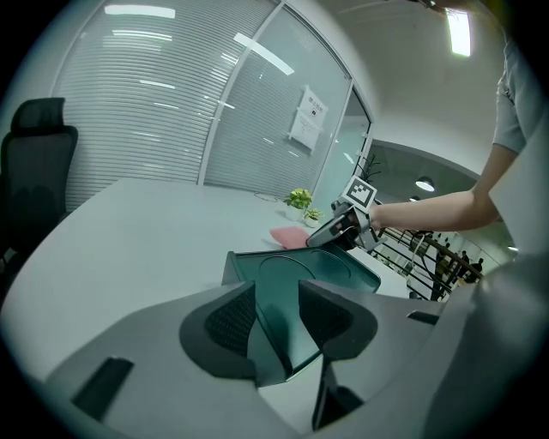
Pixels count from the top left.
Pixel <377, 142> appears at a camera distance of 1.65 metres.
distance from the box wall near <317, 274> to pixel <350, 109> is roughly 2.00 metres
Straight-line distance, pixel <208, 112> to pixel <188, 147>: 0.22 metres.
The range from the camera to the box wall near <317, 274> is 0.16 metres.
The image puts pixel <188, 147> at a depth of 0.58 metres.
